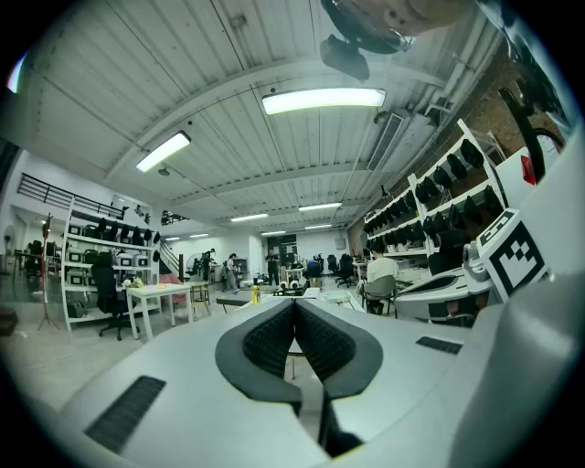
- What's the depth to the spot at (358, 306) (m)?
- 0.731 metres
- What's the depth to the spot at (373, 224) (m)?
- 2.834 metres
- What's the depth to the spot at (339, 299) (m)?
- 0.873 metres
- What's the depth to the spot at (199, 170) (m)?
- 2.361 metres
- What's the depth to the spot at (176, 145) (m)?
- 1.274 metres
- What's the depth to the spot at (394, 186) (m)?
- 2.730 metres
